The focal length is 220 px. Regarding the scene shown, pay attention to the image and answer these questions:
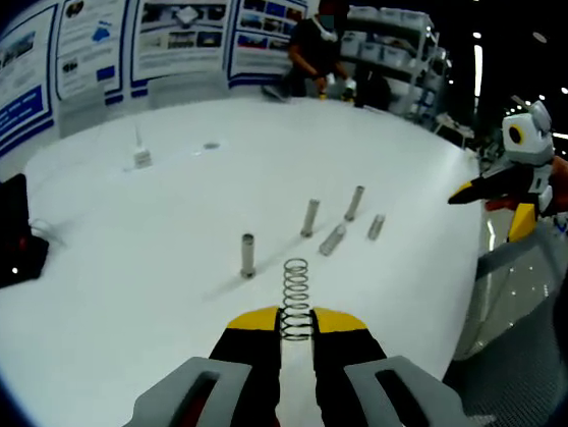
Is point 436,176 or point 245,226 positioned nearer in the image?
point 245,226

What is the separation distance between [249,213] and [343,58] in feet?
9.34

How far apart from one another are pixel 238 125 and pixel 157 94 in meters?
0.53

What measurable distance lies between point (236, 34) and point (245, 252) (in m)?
2.37

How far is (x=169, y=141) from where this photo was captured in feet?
1.60

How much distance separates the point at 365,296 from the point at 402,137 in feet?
3.10

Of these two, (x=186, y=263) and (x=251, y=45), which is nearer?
(x=186, y=263)

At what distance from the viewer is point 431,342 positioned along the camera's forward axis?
172mm

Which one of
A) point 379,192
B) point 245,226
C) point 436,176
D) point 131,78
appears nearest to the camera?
point 245,226

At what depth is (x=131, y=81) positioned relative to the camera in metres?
1.27

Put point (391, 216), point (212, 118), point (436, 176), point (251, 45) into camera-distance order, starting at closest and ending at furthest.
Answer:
1. point (391, 216)
2. point (436, 176)
3. point (212, 118)
4. point (251, 45)

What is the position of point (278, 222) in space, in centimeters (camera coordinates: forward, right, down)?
(30.5, -0.8, 1.3)

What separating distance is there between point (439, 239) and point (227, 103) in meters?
0.98

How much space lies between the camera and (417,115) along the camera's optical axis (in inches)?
103.75

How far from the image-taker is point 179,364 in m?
0.14

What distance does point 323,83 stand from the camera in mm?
1294

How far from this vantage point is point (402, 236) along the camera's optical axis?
312 millimetres

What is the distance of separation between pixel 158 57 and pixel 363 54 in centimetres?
229.4

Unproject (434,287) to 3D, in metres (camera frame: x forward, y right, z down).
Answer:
(0.234, 0.207, 0.106)

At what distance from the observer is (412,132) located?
104.7cm

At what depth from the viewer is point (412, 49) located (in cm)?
225.2

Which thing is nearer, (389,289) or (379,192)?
(389,289)

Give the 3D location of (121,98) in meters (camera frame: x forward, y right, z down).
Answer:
(1.304, -1.454, -0.997)
